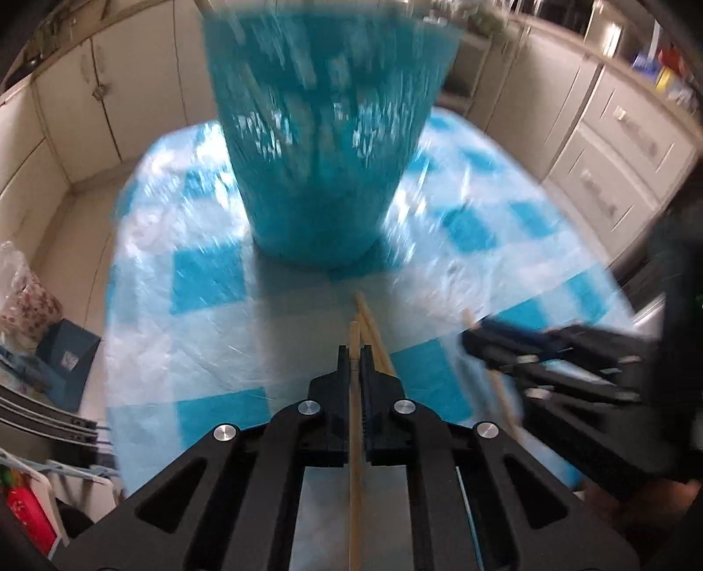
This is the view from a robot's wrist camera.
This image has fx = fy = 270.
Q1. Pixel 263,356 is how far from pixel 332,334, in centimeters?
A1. About 4.5 centimeters, straight-line.

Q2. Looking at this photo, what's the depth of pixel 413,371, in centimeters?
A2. 15.9 centimeters or so.

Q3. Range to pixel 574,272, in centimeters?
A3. Its depth is about 22.3 centimeters.

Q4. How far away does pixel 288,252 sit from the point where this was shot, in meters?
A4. Maybe 0.173 meters.

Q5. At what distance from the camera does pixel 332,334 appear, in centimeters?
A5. Its depth is about 16.5 centimeters.

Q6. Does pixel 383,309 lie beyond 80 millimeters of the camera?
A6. yes

